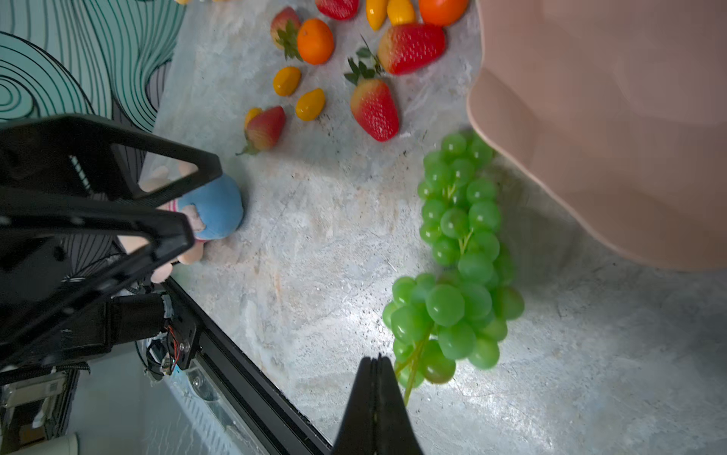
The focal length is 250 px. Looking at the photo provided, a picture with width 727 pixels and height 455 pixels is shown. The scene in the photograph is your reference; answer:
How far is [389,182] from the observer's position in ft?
0.809

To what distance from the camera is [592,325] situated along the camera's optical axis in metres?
0.164

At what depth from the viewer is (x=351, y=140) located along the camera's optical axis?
0.274 metres

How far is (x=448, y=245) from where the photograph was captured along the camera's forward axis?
0.576ft

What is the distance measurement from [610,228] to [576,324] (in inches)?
3.22

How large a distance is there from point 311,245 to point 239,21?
377 millimetres

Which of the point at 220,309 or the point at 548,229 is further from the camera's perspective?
the point at 220,309

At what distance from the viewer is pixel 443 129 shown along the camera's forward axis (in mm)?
227

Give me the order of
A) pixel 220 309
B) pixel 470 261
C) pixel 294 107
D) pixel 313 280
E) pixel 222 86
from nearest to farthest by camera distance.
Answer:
pixel 470 261, pixel 313 280, pixel 294 107, pixel 220 309, pixel 222 86

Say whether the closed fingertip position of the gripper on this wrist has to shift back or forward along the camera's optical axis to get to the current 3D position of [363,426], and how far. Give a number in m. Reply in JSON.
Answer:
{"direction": "back", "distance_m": 0.031}

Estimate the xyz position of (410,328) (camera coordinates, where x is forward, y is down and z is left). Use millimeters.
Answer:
(133, 50, -21)

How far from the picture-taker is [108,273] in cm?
9.8

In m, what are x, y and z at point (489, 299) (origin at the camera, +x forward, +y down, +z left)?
(0.132, 0.036, -0.062)

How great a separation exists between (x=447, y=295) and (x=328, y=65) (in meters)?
0.287

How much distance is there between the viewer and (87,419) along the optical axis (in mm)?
512

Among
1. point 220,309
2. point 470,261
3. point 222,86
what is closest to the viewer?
point 470,261

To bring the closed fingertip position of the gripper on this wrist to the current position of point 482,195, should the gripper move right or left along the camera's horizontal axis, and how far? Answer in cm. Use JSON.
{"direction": "right", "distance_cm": 7.3}

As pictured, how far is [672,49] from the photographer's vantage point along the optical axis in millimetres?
155

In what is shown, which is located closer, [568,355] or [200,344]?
[568,355]

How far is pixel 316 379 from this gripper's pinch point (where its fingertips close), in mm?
202

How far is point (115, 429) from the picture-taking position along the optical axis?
45.1cm

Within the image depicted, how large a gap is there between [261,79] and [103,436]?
658 mm

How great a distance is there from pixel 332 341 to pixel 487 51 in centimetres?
25.9

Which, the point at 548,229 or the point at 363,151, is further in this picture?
the point at 363,151

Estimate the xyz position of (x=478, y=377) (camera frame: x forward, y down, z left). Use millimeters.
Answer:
(192, 107, -82)

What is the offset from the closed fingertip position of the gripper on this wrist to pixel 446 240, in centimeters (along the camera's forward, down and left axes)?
(8.2, -4.1, -5.2)

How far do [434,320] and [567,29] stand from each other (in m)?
0.201
